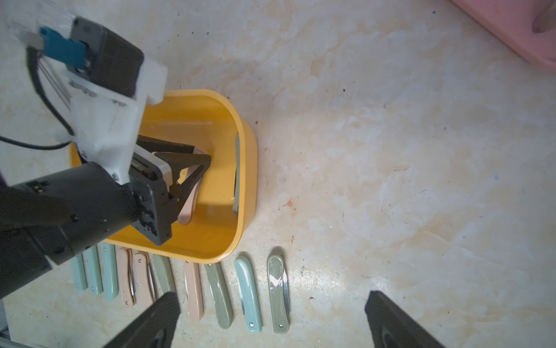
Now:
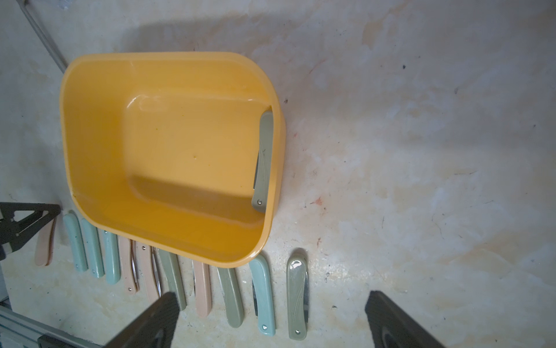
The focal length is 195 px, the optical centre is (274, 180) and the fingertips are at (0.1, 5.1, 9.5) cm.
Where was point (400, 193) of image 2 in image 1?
[353, 190]
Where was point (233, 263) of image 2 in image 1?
[217, 258]
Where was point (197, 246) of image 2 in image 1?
[185, 248]
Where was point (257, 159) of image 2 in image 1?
[235, 172]
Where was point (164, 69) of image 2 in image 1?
[155, 104]
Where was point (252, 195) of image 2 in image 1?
[233, 202]
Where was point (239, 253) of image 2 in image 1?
[221, 250]
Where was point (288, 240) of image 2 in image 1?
[267, 240]
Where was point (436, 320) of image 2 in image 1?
[398, 300]
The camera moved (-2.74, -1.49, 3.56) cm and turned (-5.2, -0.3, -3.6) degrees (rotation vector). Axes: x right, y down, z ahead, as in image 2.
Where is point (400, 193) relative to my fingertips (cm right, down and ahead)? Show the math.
Match in image 1: (353, 190)
Lens distortion: small
With the camera's turn undone = (353, 190) rotated by (5.2, 0.3, 3.6) degrees = (354, 177)
Disparity in x = 354 - 400 = -46 px
Pixels from centre = 354 - 274 = 80 px
Depth = (focal length * move right - pixels from centre * move ahead) / disparity = (195 * (-2.74) - 80 * 3.56) / (-46) = (-534.3 - 284.8) / (-46) = -819.1 / (-46) = 17.8 cm
Right of the camera ~ 11.5 cm
Down from the camera ~ 1.0 cm
From the fingertips = (right, down, depth) - fingertips = (11.5, 1.0, 17.8) - (0.1, 5.1, 9.5) = (11.4, -4.1, 8.3) cm
Between the fingers? no
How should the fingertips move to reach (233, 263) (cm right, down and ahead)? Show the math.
Match in image 1: (217, 258)
Lens distortion: small
With the camera's turn undone = (217, 258) rotated by (5.2, 0.3, 3.6) degrees = (216, 235)
Disparity in y = 235 - 263 = -28 px
Pixels from centre = 235 - 180 = 55 px
Depth = (focal length * move down - pixels from centre * move ahead) / disparity = (195 * (-1.49) - 55 * 3.56) / (-28) = (-290.55 - 195.8) / (-28) = -486.35 / (-28) = 17.4 cm
Right of the camera ~ -3.6 cm
Down from the camera ~ 6.8 cm
From the fingertips = (right, down, depth) - fingertips = (-3.6, 6.8, 17.4) - (0.1, 5.1, 9.5) = (-3.7, 1.7, 7.9) cm
Between the fingers? no
